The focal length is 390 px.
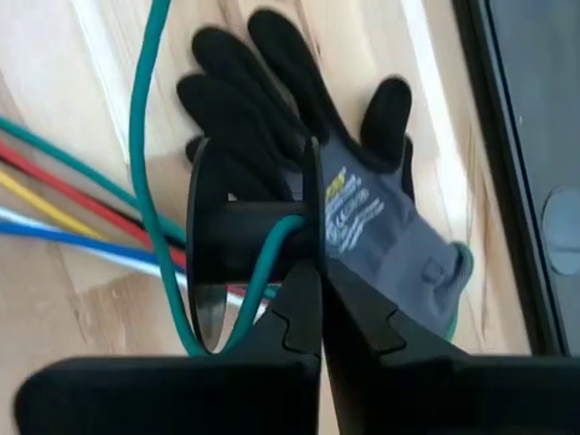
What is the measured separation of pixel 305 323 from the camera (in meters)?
0.068

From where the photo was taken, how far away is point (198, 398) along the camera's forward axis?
0.110 ft

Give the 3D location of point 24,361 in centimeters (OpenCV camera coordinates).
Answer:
(-12.3, 6.7, 17.6)

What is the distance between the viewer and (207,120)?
20.6 cm

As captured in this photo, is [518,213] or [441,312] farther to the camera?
[518,213]

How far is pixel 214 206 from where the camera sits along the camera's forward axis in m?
0.123

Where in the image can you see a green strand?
(272,244)

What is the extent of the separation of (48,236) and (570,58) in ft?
7.846

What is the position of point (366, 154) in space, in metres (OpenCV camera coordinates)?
(0.048, -0.040, 0.247)

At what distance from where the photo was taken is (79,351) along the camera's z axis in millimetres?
187

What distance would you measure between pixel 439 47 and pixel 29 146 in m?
0.286

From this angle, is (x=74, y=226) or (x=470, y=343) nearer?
(x=74, y=226)

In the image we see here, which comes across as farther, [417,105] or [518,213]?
[518,213]

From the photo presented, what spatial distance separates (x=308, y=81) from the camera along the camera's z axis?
0.230 metres

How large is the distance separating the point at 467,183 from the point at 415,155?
0.194 feet

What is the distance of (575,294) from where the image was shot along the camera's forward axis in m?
1.912

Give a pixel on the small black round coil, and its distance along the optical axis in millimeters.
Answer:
(239,230), 118 millimeters

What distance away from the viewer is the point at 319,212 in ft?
0.354

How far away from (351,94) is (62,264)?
0.201 m
